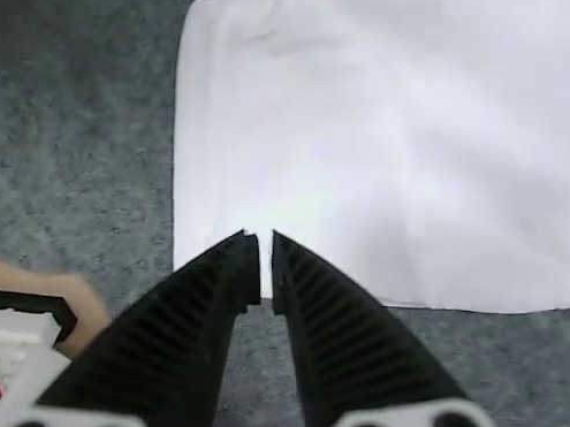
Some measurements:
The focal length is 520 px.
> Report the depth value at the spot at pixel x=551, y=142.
roughly 203 millimeters
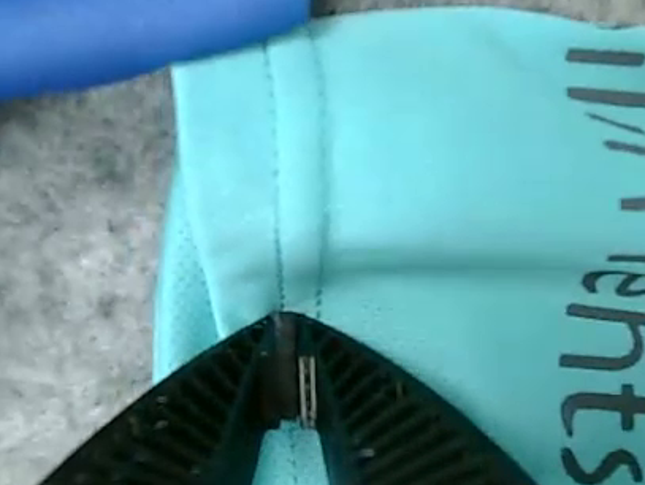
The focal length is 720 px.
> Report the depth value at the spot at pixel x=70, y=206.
roughly 118 millimeters
